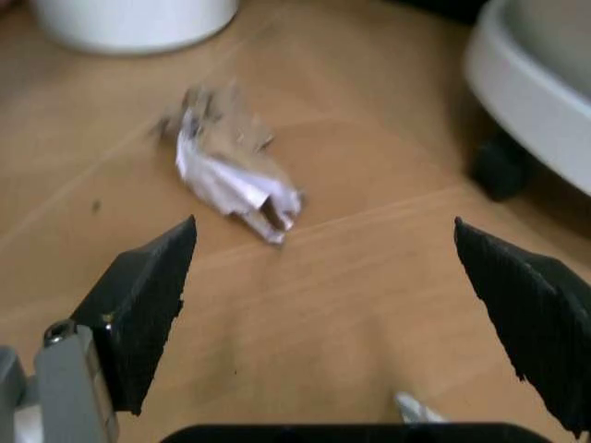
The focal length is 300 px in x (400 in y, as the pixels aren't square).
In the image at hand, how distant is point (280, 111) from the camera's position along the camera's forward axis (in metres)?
0.412

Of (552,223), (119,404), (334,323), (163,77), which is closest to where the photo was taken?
(119,404)

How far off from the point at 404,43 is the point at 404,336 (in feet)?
1.539

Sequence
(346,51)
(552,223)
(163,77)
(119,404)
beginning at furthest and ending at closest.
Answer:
(346,51), (163,77), (552,223), (119,404)

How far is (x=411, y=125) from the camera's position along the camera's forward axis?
16.44 inches

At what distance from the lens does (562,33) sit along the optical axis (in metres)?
0.275

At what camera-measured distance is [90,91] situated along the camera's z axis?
1.342 feet

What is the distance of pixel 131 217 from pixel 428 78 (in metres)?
0.469

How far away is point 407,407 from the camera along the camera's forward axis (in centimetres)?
21.9

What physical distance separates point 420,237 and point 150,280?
0.925ft

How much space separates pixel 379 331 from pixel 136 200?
0.255 m

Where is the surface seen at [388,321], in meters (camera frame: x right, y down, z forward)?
(0.082, 0.062, 0.256)

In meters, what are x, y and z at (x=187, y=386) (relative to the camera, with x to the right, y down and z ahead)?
(-0.077, 0.088, 0.218)

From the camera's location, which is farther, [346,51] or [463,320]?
[346,51]

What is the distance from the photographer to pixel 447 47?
0.572 m

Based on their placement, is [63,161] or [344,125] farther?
[344,125]

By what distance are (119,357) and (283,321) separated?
0.186 m

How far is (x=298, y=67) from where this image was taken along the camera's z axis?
484mm

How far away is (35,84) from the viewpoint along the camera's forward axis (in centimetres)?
40.9

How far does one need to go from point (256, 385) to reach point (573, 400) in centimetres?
18.6

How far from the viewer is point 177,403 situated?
0.693ft

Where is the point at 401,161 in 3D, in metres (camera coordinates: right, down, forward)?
(0.134, -0.058, 0.372)

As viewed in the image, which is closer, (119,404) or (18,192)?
(119,404)
